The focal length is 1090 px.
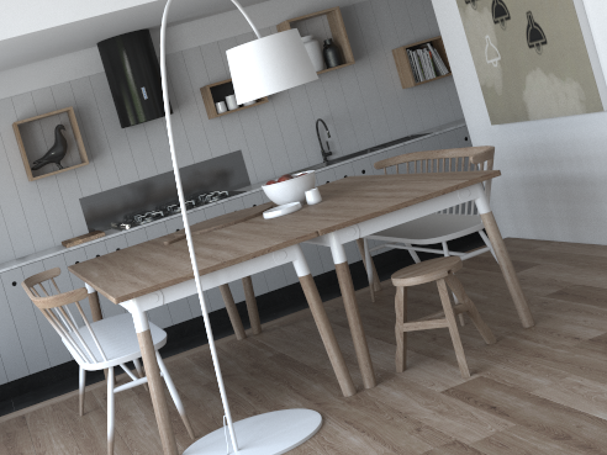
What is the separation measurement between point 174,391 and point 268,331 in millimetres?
1873

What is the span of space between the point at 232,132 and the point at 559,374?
15.8 ft

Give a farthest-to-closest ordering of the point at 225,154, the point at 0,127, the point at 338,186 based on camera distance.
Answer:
the point at 225,154
the point at 0,127
the point at 338,186

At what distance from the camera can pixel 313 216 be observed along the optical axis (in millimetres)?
5397

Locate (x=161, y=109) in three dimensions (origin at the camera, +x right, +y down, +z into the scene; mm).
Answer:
(-1076, -893, 8154)

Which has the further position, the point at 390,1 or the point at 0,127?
the point at 390,1

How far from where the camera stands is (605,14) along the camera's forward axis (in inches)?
224

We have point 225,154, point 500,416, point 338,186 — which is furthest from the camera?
point 225,154

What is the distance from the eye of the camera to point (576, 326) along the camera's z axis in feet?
16.3

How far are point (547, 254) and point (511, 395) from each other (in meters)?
2.47

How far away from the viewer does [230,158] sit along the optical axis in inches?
344

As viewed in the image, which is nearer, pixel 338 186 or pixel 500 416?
pixel 500 416

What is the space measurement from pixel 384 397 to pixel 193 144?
4.30 metres

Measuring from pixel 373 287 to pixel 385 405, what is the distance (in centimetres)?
210

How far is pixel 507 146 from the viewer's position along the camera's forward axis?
7.15m

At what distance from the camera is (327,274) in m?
8.42

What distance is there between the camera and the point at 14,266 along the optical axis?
25.3 feet

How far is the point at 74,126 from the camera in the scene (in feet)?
26.6

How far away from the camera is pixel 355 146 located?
9058mm

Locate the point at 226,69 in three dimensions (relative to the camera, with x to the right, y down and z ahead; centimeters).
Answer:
(-62, -127, 871)

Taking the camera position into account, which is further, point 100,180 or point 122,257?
point 100,180

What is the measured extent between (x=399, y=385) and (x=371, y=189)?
1335 millimetres

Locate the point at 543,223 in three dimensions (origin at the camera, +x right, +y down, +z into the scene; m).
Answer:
(1.54, -0.03, 7.05)
